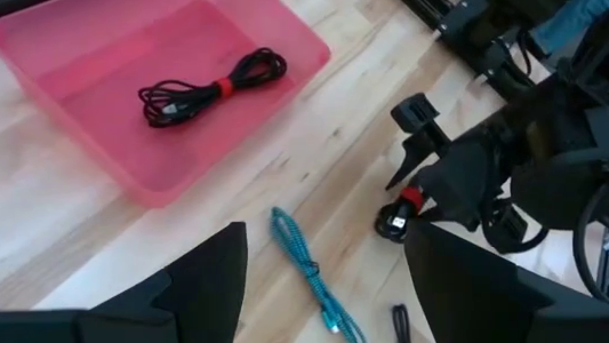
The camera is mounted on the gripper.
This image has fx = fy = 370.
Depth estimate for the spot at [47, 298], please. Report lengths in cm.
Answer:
Depth: 26.6cm.
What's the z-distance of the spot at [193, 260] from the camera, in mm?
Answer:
The spot at [193, 260] sits about 77mm away.
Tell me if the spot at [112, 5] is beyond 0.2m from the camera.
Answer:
yes
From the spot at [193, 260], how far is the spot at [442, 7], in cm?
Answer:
It comes to 69.7cm.
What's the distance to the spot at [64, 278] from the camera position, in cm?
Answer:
27.5cm, roughly.
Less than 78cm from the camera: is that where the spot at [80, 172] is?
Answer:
yes
